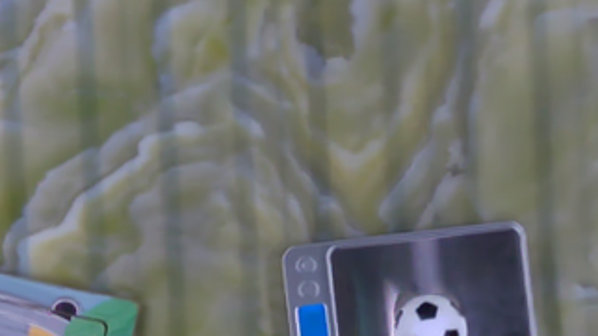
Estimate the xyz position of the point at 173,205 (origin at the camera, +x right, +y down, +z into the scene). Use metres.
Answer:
(-0.066, 0.020, 0.455)

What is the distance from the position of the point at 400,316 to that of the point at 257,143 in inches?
4.64

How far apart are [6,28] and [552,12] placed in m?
0.29

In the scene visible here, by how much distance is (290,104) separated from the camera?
0.45 m

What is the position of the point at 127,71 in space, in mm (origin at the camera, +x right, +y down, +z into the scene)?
(-90, -51, 457)

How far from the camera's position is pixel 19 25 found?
463 mm

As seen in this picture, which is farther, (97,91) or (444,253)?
(97,91)

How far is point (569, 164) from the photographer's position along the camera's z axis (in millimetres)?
429

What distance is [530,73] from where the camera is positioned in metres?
0.43

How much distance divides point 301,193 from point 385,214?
4.6 centimetres

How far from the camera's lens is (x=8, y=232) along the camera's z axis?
1.528 feet

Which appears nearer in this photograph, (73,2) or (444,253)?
(444,253)

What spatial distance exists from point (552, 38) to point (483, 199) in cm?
9.3

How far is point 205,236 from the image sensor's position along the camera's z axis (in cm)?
45.4

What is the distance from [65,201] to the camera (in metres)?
0.46

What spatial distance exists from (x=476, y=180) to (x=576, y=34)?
0.09 metres

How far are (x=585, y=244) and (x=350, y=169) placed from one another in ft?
0.43

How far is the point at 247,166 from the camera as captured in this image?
0.45 m

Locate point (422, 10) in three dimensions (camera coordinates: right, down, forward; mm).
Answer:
(65, -83, 438)

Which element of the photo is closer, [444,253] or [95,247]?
[444,253]

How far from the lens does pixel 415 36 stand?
43.8cm
